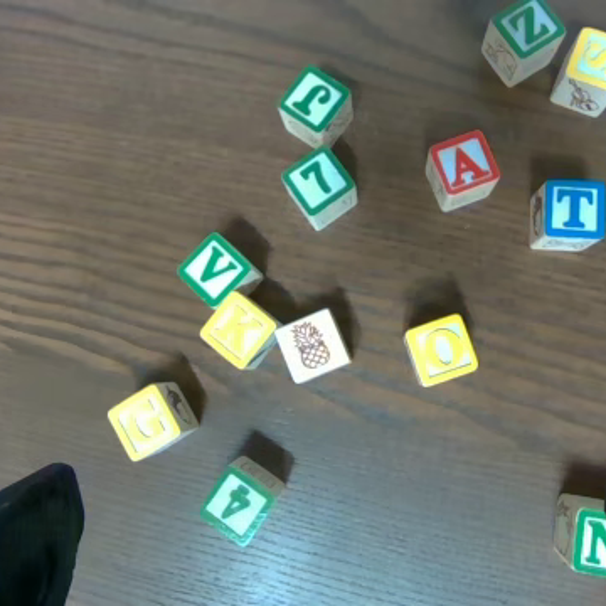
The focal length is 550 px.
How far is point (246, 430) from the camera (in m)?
0.31
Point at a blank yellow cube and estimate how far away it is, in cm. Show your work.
Pixel: (154, 419)
Endpoints: (120, 437), (186, 401)
Span in pixels = sqrt((186 - 120)^2 + (437 - 401)^2) = 75 px
True span: about 3.8 cm
Distance from the camera = focal length * true span / span in pixels = 550 * 3.8 / 75 = 27.9 cm
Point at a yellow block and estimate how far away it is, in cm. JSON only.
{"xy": [601, 51], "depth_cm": 28.6}
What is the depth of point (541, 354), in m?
0.30
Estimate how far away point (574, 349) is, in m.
0.30
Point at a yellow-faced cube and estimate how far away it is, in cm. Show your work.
Pixel: (438, 342)
Endpoints: (411, 361), (470, 340)
Span in pixels = sqrt((470 - 411)^2 + (361 - 340)^2) = 63 px
True span: about 3.1 cm
Distance from the camera = focal length * true span / span in pixels = 550 * 3.1 / 63 = 27.1 cm
